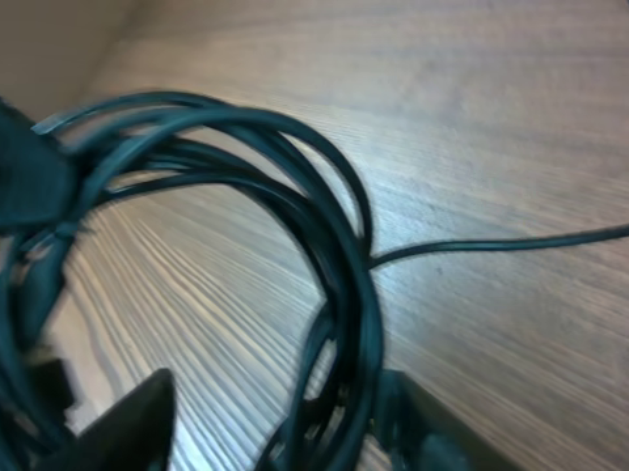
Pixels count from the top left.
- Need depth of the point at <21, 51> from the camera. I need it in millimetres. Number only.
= 621
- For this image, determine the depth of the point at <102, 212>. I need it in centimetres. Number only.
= 47.2
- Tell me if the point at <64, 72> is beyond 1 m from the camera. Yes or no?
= no
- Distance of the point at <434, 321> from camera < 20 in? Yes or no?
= yes
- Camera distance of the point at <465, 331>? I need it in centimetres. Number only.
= 22.3
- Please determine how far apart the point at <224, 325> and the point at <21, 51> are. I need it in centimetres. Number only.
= 61.1
